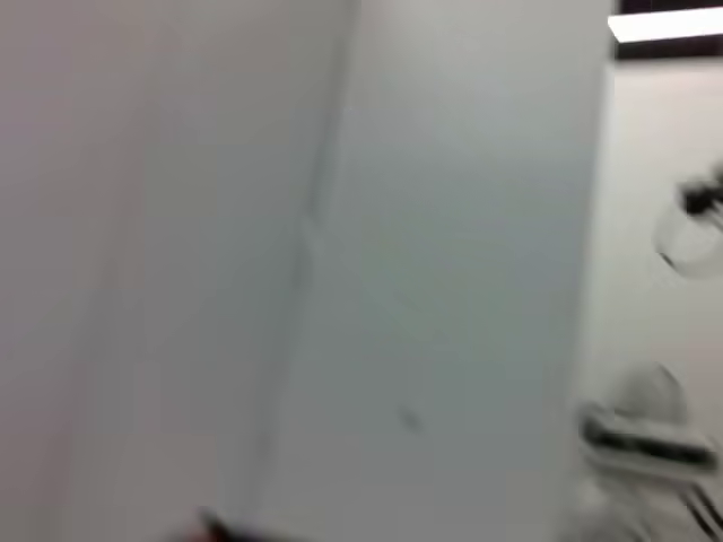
The Euclidean distance from the point at (480, 258) to the blurred pale wall @ (340, 272) measures 19.8 cm.
The Euclidean distance from the point at (162, 365) to the point at (200, 133) measures 24.3 cm.
The Euclidean distance from the point at (257, 337) to the point at (34, 367) measures 33.8 cm.
